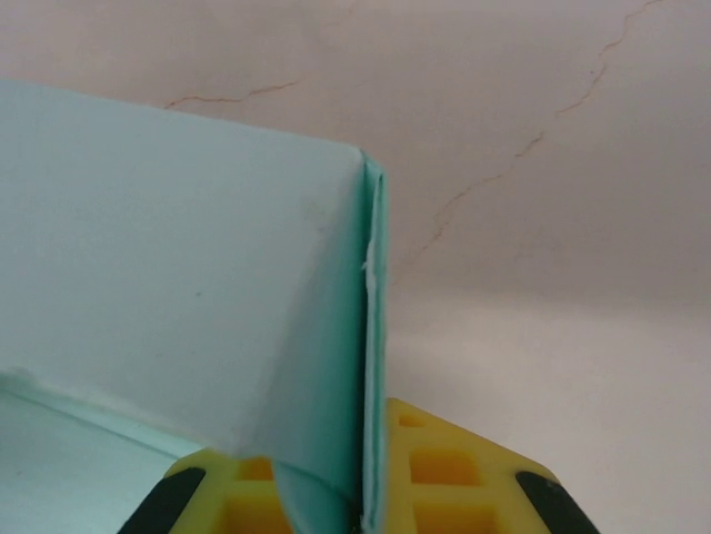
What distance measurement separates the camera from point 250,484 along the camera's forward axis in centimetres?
6.0

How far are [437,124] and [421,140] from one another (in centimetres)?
1.1

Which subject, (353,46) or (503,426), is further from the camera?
(353,46)

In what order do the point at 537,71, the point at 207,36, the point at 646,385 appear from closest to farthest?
the point at 646,385 < the point at 537,71 < the point at 207,36

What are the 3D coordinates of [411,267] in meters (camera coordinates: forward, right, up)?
(0.203, 0.027, 0.000)

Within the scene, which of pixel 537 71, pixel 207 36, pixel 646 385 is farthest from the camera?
pixel 207 36

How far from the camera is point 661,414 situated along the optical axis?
18.0cm

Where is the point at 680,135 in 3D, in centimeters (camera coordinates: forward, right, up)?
(19.4, 14.7, 5.9)

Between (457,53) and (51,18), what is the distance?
0.234 meters

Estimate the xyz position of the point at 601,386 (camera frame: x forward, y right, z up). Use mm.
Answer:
(185, 106, -51)

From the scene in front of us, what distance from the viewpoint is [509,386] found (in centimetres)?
19.0

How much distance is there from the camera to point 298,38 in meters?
0.228

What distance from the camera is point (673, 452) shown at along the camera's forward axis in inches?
6.99

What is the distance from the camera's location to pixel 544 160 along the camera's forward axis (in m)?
0.201

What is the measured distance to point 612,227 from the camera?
0.633 feet

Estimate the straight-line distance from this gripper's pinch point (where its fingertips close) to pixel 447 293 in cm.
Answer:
11.5

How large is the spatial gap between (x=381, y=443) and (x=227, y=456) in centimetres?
2.5

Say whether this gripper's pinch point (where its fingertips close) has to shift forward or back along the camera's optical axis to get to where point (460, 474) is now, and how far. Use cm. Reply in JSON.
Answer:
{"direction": "back", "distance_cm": 2.6}

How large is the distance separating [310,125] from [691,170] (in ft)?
0.578

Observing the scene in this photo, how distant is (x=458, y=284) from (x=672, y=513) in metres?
0.124

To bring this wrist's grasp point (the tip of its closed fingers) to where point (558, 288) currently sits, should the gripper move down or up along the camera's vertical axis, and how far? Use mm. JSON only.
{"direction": "up", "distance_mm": 24}

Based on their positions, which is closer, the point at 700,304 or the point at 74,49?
the point at 700,304

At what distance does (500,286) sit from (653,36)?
0.453ft

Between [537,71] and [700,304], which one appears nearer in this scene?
[700,304]

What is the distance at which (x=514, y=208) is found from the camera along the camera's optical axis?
200 mm

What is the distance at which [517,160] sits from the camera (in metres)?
0.203

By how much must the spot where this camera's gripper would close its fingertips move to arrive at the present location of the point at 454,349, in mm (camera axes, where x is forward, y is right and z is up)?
(101, 44, -3)
